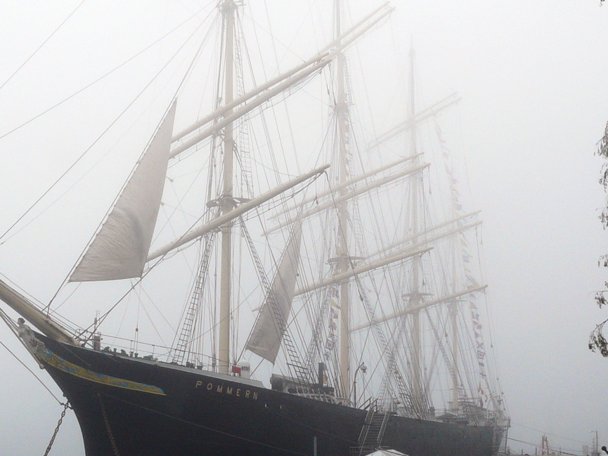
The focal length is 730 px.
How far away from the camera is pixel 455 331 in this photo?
6818 cm

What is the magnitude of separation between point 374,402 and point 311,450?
265 inches

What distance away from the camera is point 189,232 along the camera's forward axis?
1280 inches

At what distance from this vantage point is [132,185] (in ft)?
88.4

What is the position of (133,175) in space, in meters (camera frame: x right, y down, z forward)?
(-6.47, -1.99, 27.19)

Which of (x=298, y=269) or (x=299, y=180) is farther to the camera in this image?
(x=298, y=269)

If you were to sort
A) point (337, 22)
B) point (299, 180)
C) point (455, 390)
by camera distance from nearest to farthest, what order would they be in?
1. point (299, 180)
2. point (337, 22)
3. point (455, 390)

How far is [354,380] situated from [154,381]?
24.0 meters

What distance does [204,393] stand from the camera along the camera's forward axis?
2590cm

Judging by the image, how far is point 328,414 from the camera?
33523 millimetres

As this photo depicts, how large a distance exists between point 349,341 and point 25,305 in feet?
90.6

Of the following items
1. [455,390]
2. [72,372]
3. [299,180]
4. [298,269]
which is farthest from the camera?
[455,390]

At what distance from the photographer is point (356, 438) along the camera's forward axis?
36.3 m

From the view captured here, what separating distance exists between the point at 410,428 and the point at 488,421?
89.9 ft

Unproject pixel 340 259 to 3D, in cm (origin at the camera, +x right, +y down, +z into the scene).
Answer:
(236, 211, 4812)

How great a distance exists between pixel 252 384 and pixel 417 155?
113ft

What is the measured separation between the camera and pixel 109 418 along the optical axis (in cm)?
2459

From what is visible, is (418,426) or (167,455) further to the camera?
(418,426)

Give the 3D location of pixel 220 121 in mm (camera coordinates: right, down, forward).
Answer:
(-3906, -4905, 33656)

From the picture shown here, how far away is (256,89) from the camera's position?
111 feet

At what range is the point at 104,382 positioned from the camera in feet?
79.8

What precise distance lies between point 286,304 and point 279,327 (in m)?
5.72
